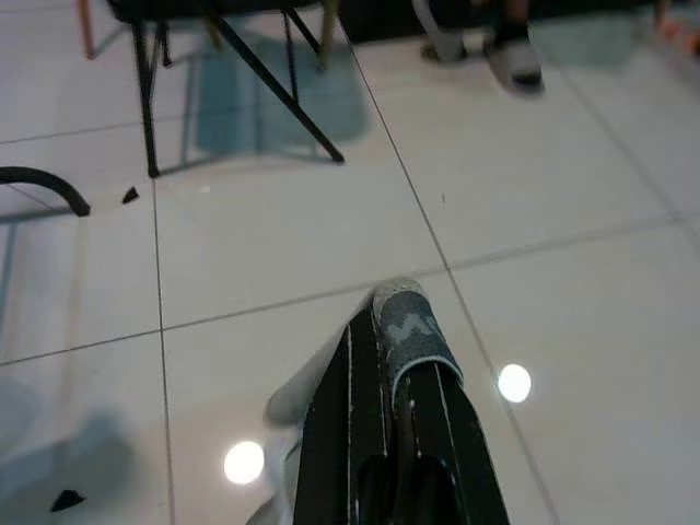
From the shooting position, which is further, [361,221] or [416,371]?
[361,221]

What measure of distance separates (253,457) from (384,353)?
2.446 ft

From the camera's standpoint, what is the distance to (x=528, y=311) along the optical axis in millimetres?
885

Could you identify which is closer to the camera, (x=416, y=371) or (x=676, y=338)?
(x=416, y=371)

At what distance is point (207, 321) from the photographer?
85.8 cm

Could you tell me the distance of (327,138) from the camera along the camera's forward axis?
1105 mm

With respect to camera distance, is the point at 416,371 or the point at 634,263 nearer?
the point at 416,371

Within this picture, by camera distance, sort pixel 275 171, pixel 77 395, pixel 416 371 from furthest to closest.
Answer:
pixel 275 171
pixel 77 395
pixel 416 371

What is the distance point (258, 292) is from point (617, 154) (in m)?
0.918

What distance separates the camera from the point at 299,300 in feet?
2.893

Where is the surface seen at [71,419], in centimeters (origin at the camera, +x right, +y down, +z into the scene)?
(-48.3, 26.7, 77.2)

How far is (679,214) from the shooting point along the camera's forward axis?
101.6 centimetres

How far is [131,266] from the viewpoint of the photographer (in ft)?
2.992

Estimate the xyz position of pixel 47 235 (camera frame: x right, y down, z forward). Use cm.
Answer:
(-64.2, -5.8, 94.4)

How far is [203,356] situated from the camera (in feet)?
2.707

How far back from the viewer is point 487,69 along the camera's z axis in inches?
49.04

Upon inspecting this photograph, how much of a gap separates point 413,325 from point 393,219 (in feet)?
2.973

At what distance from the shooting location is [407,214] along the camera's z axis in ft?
3.249

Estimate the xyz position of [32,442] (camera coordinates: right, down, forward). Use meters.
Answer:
(-0.536, 0.299, 0.754)

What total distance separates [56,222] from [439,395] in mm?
1104

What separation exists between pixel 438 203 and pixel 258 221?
39.6cm

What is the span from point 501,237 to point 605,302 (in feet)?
0.781

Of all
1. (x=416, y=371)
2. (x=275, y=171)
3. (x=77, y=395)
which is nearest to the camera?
(x=416, y=371)
